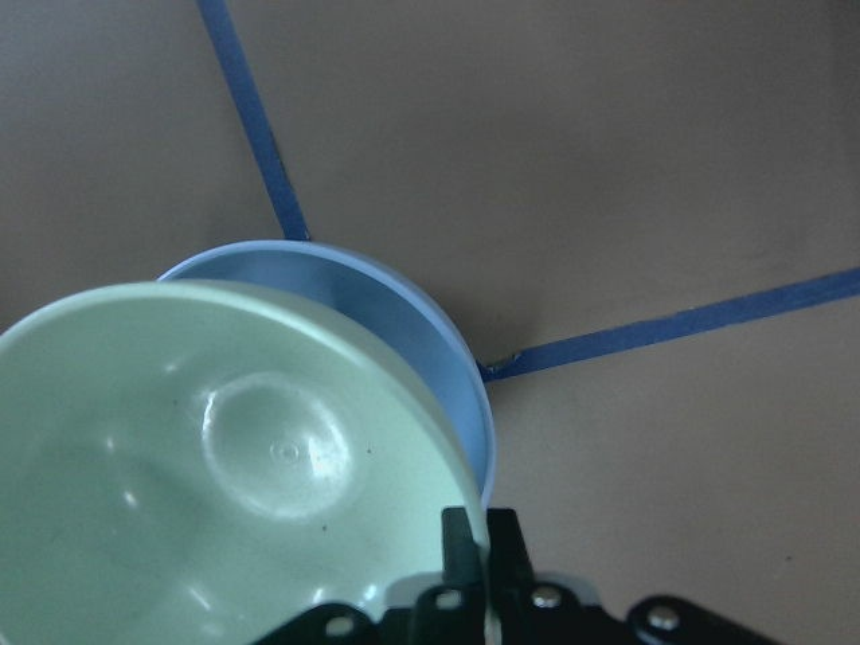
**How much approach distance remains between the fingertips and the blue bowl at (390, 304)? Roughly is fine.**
3 inches from the fingertips.

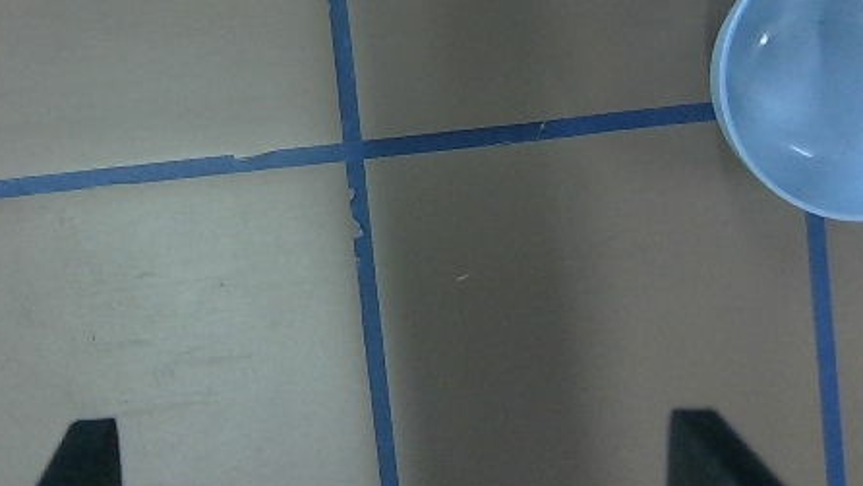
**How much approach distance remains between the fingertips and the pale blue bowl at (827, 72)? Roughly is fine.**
12 inches from the fingertips.

